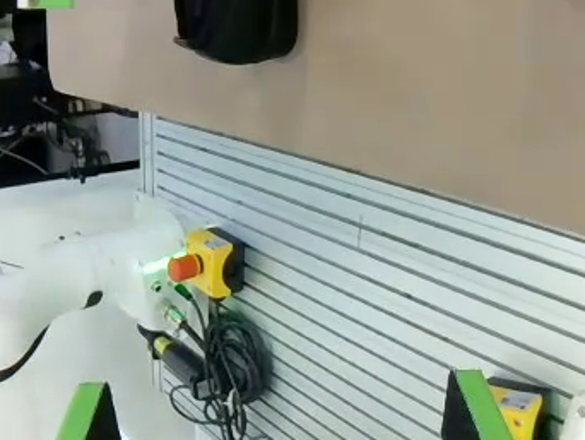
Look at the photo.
The range from the camera to the spot at column 74, row 252 is 90.4 cm.
The distance from the camera to the spot at column 50, row 31 is 95.9 cm.
Seen from the camera, the spot at column 235, row 428 lies at a depth of 96.9 cm.
From the viewpoint of this photo, the spot at column 312, row 180 is 75.7 cm away.
Of the spot at column 40, row 81 and the spot at column 368, row 422, the shallower in depth is the spot at column 368, row 422.
The spot at column 454, row 339 sits 63.4 cm from the camera.
The spot at column 312, row 180 and the spot at column 235, row 428 are 45.7 cm apart.
Going straight from the spot at column 368, row 422 to the spot at column 454, row 339 covers 19.5 cm.
